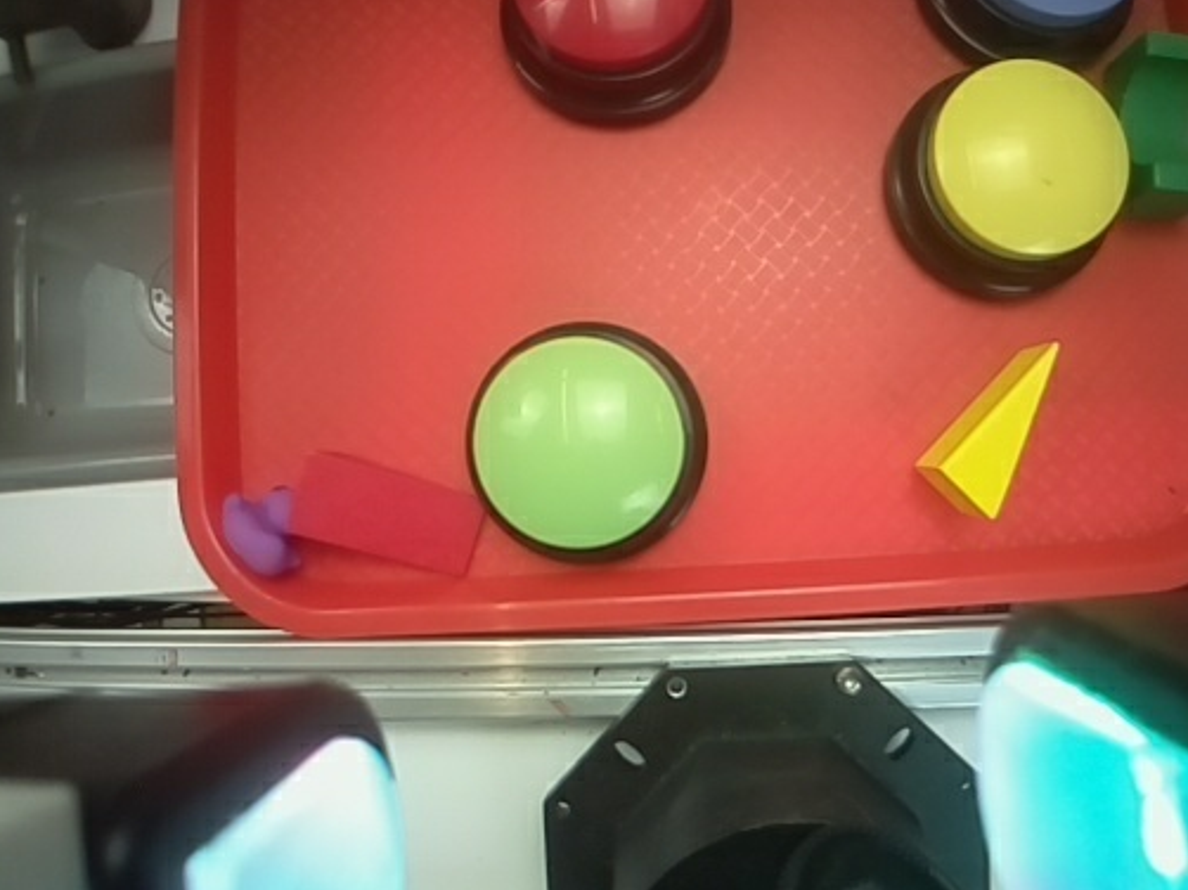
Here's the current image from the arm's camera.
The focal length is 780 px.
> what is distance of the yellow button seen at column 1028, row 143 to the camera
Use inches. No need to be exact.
~10 inches
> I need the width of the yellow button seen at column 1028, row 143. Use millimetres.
~70 millimetres
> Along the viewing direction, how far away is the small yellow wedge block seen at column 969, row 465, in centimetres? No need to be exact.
~27 centimetres
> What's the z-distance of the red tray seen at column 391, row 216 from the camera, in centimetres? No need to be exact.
~29 centimetres
